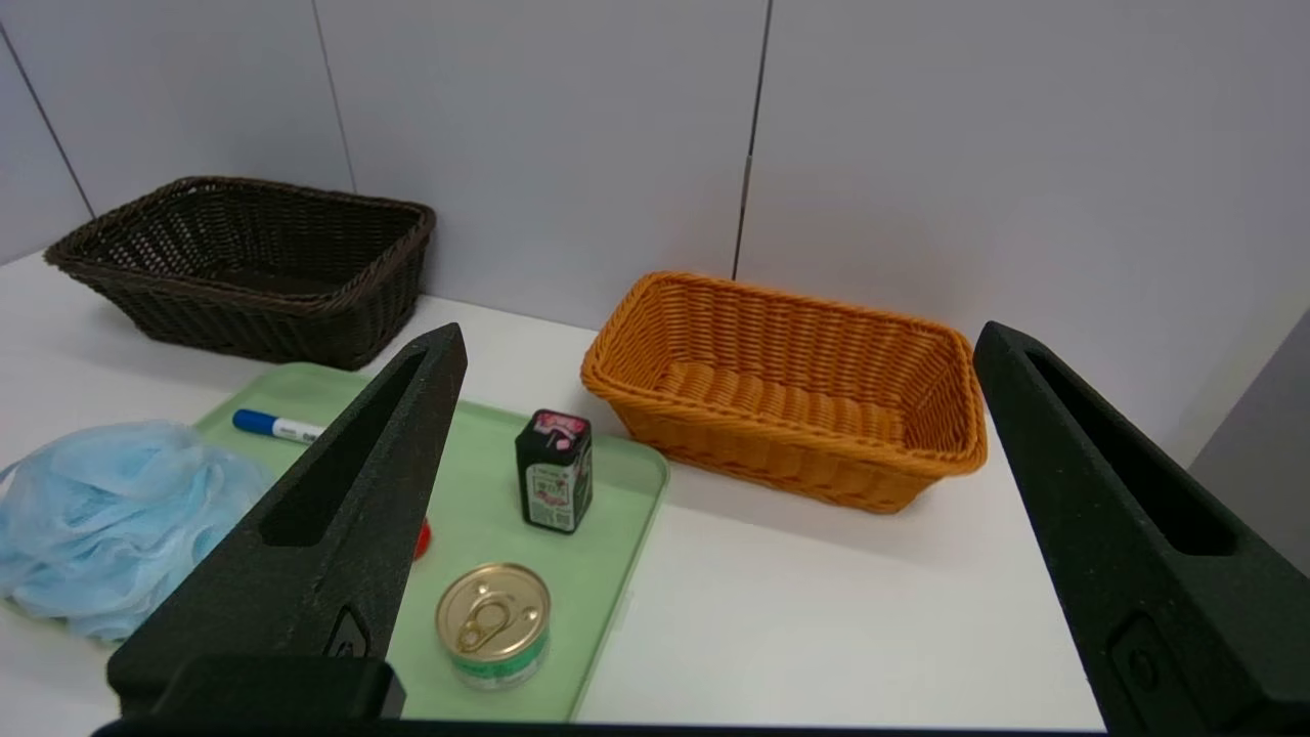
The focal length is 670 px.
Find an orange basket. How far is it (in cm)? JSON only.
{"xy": [806, 395], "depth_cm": 61.2}
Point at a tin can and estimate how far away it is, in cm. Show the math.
Position in the image: (493, 610)
Endpoints: (493, 564), (493, 689)
Span in the image = 689 - 564 = 125 px
Actual span: about 7.0 cm
Distance = focal length * actual span / span in the image = 670 * 7.0 / 125 = 37.5 cm
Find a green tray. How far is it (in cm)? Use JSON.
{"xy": [584, 561], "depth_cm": 45.9}
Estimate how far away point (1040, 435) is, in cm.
9.5
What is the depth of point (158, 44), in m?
0.651
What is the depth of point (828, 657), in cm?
41.2
